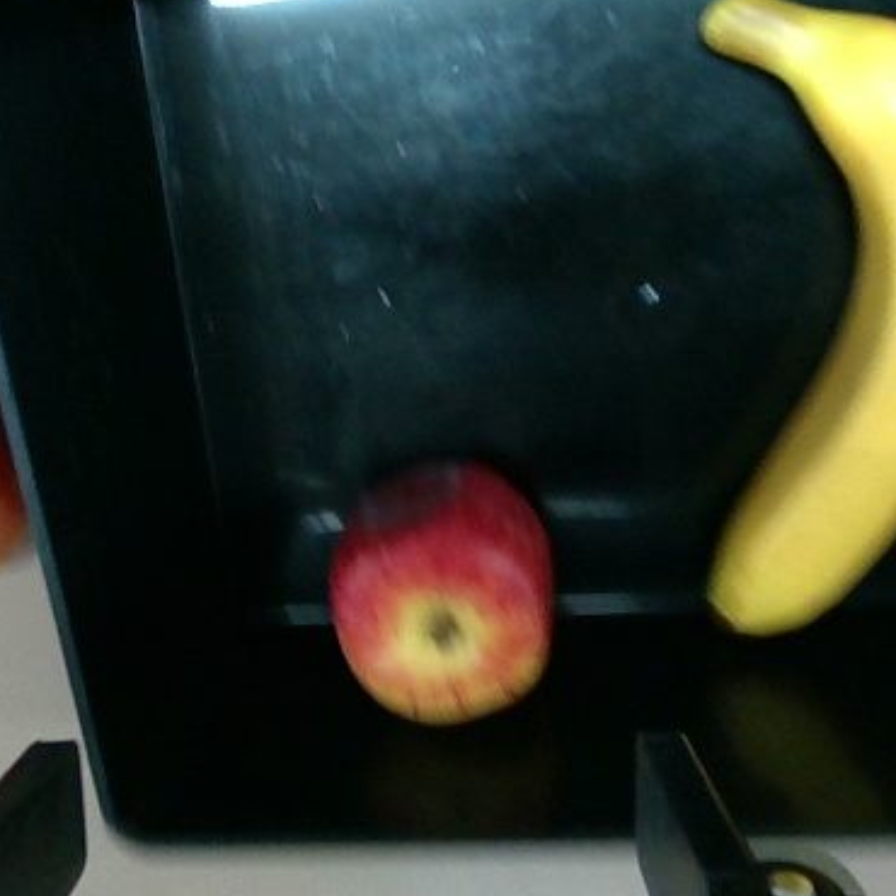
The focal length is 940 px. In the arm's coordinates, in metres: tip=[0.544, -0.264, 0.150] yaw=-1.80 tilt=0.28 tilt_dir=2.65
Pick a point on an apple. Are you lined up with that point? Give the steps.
Apple: at (441, 563)
Spot straight below the gripper: (427, 423)
Offset right in the picture ≈ 0.007 m
Offset up in the picture ≈ -0.017 m
Picture right, in the arm's axes = (cos(yaw), sin(yaw)) = (cos(-1.80), sin(-1.80)) = (-0.227, -0.974)
Picture up, in the arm's axes = (-sin(yaw), cos(yaw)) = (0.974, -0.227)
Move = offset right × picture right + offset up × picture up = 0.007 × (-0.227, -0.974) + (-0.017) × (0.974, -0.227) = (-0.018, -0.003) m
Target = tip + move = (0.544, -0.264) + (-0.018, -0.003) = (0.526, -0.267) m
Distance to move = √((-0.018)² + (-0.003)²) = 0.018 m
Lined up (within 0.02 m)? 0.018 < 0.02, so yes
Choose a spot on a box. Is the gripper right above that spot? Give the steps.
Box: at (359, 168)
Spot straight below the gripper: (427, 423)
Offset right in the picture ≈ -0.020 m
Offset up in the picture ≈ 0.084 m
Picture right, in the arm's axes = (cos(yaw), sin(yaw)) = (cos(-1.80), sin(-1.80)) = (-0.227, -0.974)
Picture up, in the arm's axes = (-sin(yaw), cos(yaw)) = (0.974, -0.227)
Move = offset right × picture right + offset up × picture up = -0.020 × (-0.227, -0.974) + 0.084 × (0.974, -0.227) = (0.086, 0.000) m
Target = tip + move = (0.544, -0.264) + (0.086, 0.000) = (0.630, -0.264) m
Distance to move = √(0.086² + 0.000²) = 0.086 m
Lined up (within 0.02 m)? 0.086 ≥ 0.02, so no
